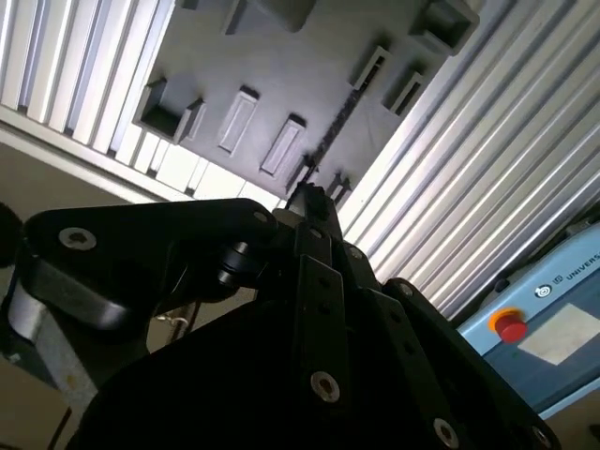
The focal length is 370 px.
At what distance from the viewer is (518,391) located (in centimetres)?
46.8

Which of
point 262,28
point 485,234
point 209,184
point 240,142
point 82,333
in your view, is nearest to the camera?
point 82,333

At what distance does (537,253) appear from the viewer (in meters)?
0.406

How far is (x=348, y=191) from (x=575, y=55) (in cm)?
22.0

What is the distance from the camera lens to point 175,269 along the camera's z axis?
0.090 m

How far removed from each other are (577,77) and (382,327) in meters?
0.353

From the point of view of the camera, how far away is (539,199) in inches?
14.67

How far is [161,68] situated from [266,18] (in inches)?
3.77

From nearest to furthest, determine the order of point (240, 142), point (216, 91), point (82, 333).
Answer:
point (82, 333) → point (216, 91) → point (240, 142)

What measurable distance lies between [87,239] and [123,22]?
293mm

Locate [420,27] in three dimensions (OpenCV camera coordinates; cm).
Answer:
(9.6, -15.5, 28.9)

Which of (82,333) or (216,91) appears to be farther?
(216,91)

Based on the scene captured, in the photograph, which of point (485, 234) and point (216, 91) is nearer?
point (216, 91)

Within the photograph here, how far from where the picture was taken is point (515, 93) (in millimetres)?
323

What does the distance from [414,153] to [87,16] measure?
0.984 feet

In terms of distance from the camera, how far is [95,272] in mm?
68

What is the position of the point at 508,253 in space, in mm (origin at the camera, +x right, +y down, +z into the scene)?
(230, 32, 405)

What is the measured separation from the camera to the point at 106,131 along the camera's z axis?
338 millimetres

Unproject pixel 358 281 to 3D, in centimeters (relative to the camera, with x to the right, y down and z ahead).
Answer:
(1.7, 1.6, 10.6)

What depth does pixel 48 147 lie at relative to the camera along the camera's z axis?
34.7 cm

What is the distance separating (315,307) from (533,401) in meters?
0.548

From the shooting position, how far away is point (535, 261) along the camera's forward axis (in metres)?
0.394

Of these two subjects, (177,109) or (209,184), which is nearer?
(177,109)
